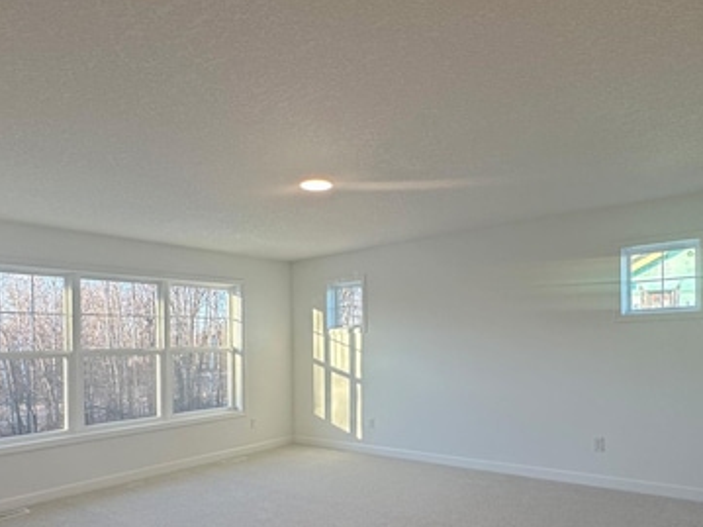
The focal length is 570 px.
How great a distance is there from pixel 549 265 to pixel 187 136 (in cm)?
337

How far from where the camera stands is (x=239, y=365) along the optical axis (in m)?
6.44

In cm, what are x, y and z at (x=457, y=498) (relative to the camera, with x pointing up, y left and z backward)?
(-188, -85, -430)

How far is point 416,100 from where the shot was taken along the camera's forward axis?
2.52m

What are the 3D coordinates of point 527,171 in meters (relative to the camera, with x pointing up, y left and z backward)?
(0.55, -1.10, -3.60)

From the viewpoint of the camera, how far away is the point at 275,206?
434 centimetres

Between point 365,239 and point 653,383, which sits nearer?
point 653,383

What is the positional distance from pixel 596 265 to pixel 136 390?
4.39 metres

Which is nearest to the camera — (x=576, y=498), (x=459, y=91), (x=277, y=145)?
(x=459, y=91)

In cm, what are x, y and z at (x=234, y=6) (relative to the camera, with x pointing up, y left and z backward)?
(76, 35, -186)

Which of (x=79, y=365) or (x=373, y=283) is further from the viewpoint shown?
(x=373, y=283)

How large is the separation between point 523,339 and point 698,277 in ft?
4.91

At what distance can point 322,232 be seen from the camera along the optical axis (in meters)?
5.37

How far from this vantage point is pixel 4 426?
180 inches

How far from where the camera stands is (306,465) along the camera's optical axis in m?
5.60

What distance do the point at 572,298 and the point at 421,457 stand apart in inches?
88.5

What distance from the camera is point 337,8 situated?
6.15 feet

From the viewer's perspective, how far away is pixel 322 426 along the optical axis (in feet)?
21.9

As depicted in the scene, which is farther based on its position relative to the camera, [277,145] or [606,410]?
[606,410]

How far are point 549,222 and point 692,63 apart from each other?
115 inches

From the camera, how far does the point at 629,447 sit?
4.39 metres

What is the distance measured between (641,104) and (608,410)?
113 inches

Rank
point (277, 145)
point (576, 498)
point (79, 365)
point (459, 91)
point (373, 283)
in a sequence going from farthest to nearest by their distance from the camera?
point (373, 283), point (79, 365), point (576, 498), point (277, 145), point (459, 91)
